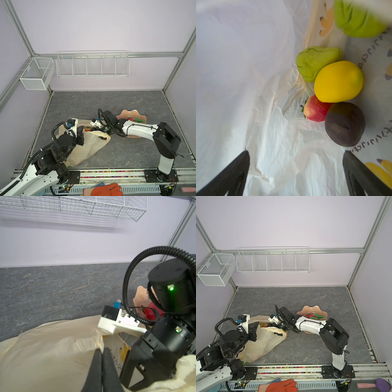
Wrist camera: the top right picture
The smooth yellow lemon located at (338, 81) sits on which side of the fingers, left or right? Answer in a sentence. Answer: Relative to the end effector, the smooth yellow lemon located at (338, 81) falls on the right.
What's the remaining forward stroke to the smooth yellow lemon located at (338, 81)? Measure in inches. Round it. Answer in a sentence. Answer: Projected onto the approach axis, the distance from the fingertips to the smooth yellow lemon located at (338, 81) comes to 4 inches.
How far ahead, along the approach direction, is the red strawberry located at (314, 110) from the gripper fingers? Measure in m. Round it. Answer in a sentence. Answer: Projected onto the approach axis, the distance from the fingertips to the red strawberry located at (314, 110) comes to 0.10 meters.
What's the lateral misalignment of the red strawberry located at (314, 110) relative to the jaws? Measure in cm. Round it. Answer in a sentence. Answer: The off-center distance of the red strawberry located at (314, 110) from the gripper centerline is 3 centimeters right.
